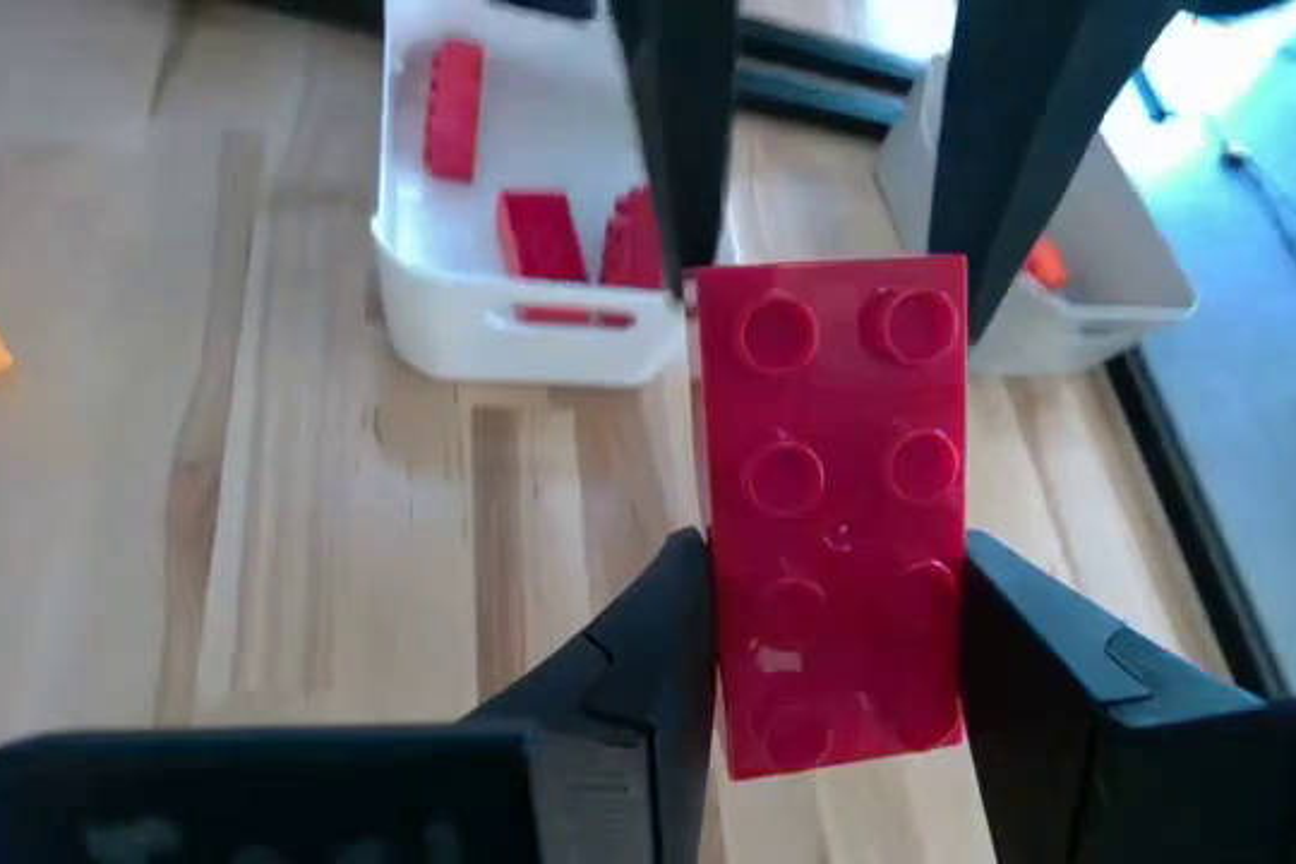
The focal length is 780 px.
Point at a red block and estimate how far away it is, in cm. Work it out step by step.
Pixel: (831, 358)
Endpoints: (830, 261), (839, 761)
Size in pixels = √((839 - 830)² + (761 - 261)²) = 500 px
Physical size ≈ 6.0 cm
Distance = focal length × physical size / size in pixels = 780 × 6.0 / 500 = 9.4 cm
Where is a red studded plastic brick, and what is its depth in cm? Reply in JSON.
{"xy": [454, 106], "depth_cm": 36.7}
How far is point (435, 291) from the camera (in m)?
0.275
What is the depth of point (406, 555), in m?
0.299
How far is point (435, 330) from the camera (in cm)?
30.1
